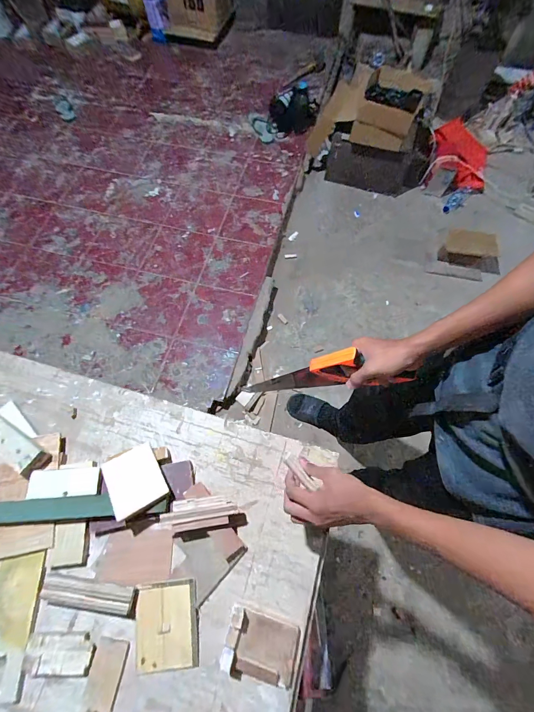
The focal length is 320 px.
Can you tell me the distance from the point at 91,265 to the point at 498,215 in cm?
225.3

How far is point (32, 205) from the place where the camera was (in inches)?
72.43

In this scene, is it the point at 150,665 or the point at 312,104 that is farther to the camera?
the point at 312,104

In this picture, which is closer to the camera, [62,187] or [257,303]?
[257,303]

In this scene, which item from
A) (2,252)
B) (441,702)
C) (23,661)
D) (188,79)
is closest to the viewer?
(23,661)

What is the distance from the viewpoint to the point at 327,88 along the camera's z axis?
7.050 ft

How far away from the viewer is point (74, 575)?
0.563 m

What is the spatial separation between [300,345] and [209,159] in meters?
1.276

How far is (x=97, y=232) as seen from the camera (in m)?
1.743

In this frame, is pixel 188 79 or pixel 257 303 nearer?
pixel 257 303

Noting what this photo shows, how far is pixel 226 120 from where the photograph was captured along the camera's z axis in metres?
2.008

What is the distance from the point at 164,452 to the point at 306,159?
190.8cm

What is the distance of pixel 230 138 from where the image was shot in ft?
6.295

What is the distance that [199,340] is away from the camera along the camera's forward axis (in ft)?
4.666

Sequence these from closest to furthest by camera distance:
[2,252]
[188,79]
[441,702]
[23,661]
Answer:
[23,661] < [441,702] < [2,252] < [188,79]

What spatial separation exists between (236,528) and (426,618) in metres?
1.046

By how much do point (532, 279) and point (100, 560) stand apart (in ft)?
2.647

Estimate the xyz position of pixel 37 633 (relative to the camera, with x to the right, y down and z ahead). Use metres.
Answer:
(-0.380, 0.460, 0.530)

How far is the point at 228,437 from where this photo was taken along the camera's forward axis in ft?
2.210

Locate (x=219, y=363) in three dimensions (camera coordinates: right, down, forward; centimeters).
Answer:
(-20.6, 3.3, 138.1)

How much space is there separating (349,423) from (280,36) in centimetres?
239.7

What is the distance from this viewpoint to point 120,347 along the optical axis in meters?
1.417

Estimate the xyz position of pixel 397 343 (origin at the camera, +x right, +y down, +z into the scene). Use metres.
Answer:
(0.198, -0.020, 0.485)
